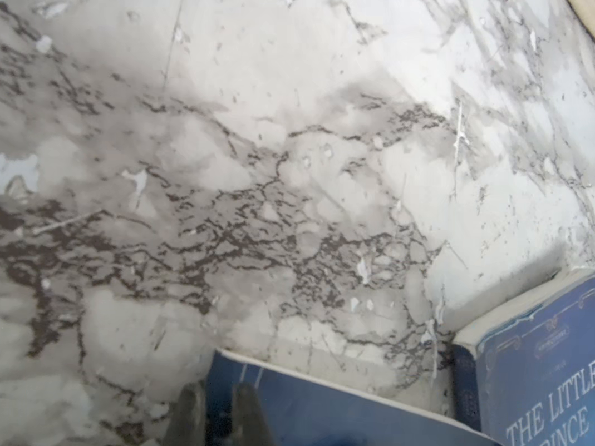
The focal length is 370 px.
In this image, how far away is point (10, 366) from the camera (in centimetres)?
6.9

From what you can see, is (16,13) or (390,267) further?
(390,267)

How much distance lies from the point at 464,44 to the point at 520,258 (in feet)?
0.375

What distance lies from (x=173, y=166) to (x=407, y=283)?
111 millimetres

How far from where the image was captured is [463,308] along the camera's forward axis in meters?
0.201

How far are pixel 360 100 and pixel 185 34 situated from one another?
7.5 centimetres

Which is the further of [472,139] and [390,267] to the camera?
[472,139]

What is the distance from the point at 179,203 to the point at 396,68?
0.364 ft

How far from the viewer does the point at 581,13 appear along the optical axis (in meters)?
0.310

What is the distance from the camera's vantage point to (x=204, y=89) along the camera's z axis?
0.327 feet

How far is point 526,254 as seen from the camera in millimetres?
250

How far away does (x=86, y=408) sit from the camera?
0.265 ft

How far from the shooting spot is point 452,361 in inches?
7.61

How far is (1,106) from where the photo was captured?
6.5 centimetres

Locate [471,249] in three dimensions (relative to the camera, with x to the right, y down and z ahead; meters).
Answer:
(0.078, 0.010, 0.205)

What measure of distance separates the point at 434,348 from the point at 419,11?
13.7 centimetres

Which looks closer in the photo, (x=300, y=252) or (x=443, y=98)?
(x=300, y=252)

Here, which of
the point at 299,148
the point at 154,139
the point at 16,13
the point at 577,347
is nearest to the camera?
the point at 16,13

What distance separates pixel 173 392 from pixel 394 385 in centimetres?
9.6

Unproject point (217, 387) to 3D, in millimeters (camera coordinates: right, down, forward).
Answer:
(-21, 39, 97)

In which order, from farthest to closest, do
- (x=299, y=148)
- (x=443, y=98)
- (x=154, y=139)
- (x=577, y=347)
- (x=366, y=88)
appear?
(x=577, y=347) > (x=443, y=98) > (x=366, y=88) > (x=299, y=148) > (x=154, y=139)

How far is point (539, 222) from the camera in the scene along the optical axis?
0.263 meters

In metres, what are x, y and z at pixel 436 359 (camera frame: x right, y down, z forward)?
(0.055, 0.053, 0.184)
